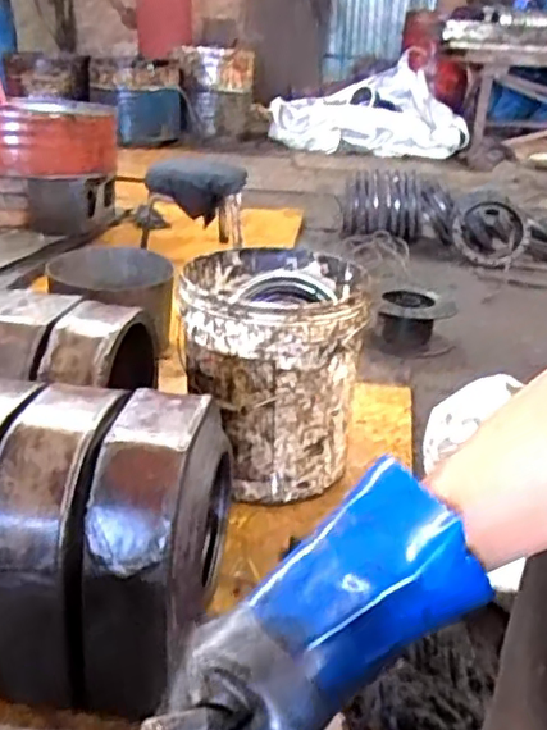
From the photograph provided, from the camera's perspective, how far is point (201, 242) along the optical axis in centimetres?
267.1

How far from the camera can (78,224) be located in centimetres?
277.5

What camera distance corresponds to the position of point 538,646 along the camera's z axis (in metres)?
0.657

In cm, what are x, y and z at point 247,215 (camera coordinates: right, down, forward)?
(-9.7, -56.6, 289.3)

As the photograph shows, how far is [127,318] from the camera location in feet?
3.716

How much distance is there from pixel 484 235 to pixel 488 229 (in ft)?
0.100

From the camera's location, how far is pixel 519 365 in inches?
77.50

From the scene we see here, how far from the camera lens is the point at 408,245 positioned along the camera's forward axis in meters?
2.660

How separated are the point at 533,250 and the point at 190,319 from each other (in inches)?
71.79

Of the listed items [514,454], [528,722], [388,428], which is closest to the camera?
[514,454]

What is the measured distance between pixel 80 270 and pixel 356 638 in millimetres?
1463

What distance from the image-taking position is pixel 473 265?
2.561 metres

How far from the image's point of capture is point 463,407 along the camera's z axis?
3.767 ft

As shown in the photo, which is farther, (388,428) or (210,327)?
(388,428)

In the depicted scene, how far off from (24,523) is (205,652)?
0.456m

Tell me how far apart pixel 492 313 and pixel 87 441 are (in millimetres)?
1647

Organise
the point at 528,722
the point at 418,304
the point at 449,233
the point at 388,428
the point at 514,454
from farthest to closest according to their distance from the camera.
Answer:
the point at 449,233, the point at 418,304, the point at 388,428, the point at 528,722, the point at 514,454

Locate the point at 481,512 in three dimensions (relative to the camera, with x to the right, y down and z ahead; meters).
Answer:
(0.110, 0.079, 0.408)

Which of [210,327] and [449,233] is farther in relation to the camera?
[449,233]

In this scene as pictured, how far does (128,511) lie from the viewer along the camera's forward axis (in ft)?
2.546

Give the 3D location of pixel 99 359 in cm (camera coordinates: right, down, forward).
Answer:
(-24.3, -0.9, 106.9)

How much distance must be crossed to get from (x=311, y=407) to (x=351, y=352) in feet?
0.343
